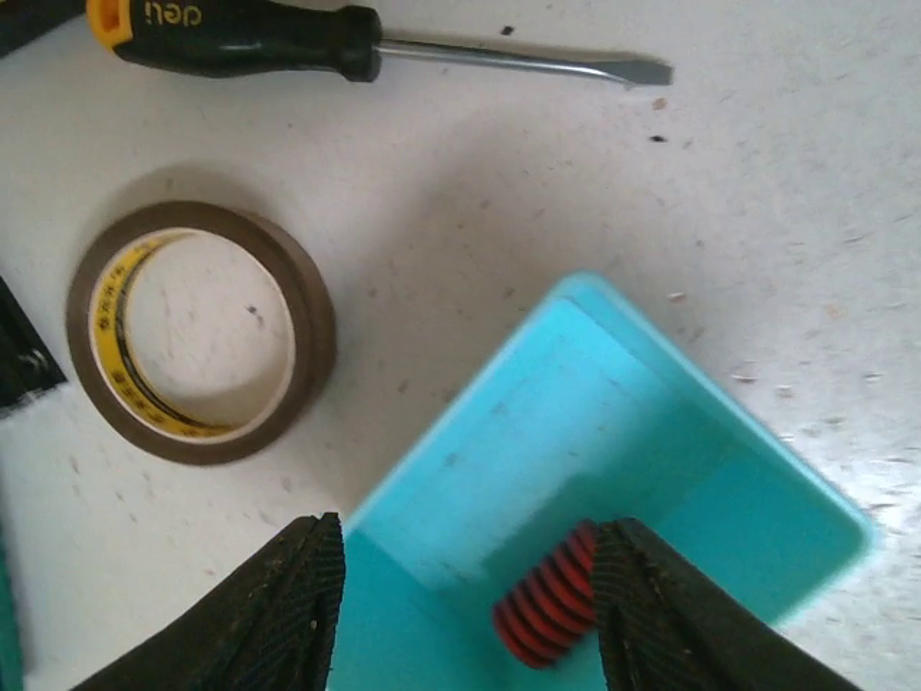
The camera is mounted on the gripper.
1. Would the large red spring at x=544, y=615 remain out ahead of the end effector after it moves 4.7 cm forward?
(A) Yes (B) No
(A)
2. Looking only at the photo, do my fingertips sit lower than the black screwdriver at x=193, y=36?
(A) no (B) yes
(B)
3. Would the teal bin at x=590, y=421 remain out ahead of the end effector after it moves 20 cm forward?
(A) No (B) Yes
(A)
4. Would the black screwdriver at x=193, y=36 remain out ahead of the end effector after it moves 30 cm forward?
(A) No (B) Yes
(A)
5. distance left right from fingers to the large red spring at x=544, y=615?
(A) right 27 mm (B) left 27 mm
(A)
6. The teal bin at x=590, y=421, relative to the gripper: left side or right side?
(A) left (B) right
(B)
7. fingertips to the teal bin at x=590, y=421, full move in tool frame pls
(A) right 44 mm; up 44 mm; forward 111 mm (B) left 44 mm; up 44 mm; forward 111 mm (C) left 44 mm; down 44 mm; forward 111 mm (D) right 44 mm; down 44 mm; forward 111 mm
(D)
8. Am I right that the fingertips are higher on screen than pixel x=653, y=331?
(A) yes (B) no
(B)
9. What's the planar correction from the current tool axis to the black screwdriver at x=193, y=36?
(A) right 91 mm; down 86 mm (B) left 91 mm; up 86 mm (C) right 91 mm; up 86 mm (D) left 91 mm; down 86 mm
(B)
